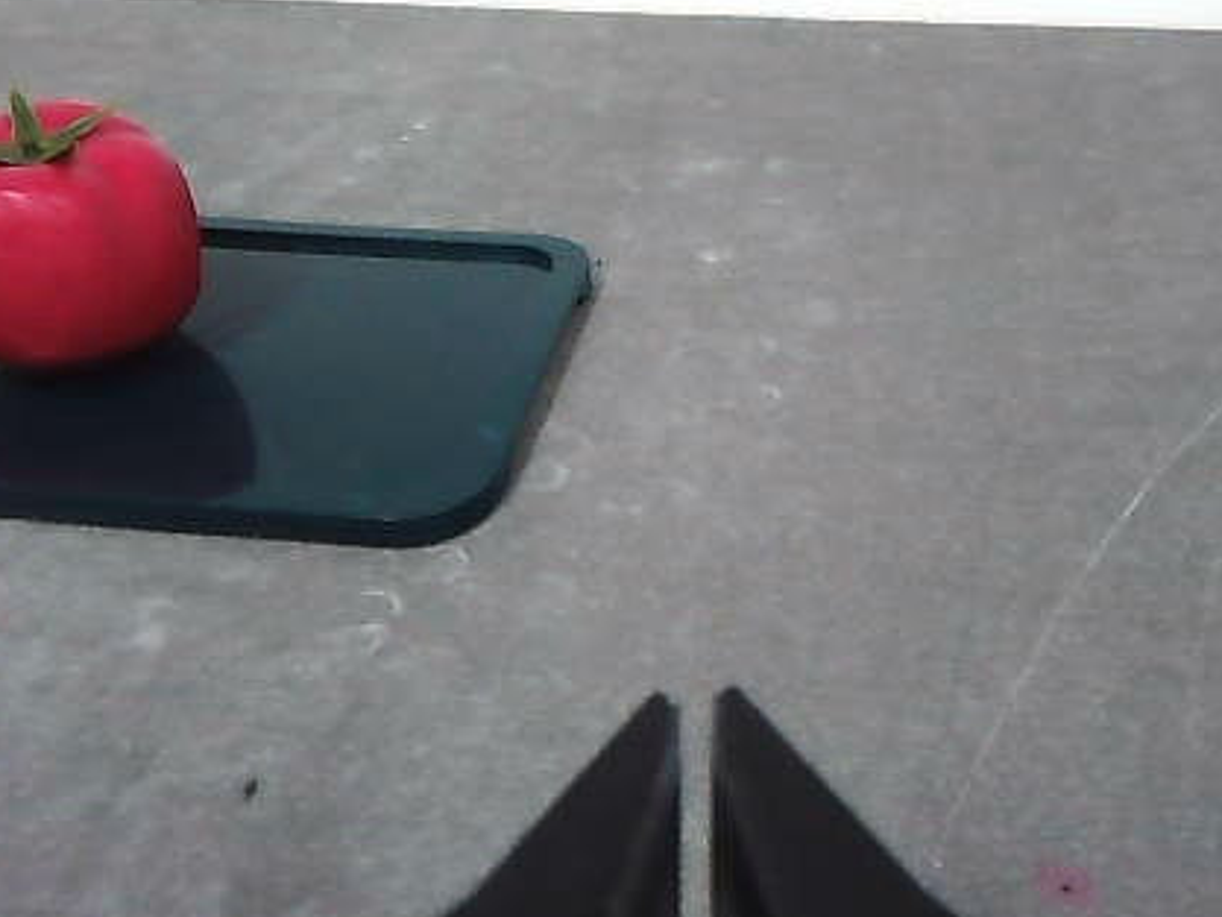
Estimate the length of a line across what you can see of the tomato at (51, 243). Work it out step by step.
Real span ≈ 8.0 cm
Edges: (51, 101), (51, 367)
Span in pixels = 367 − 101 = 266 px
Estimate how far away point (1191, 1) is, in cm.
66.6
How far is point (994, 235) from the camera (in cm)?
47.4
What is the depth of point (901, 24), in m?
0.68
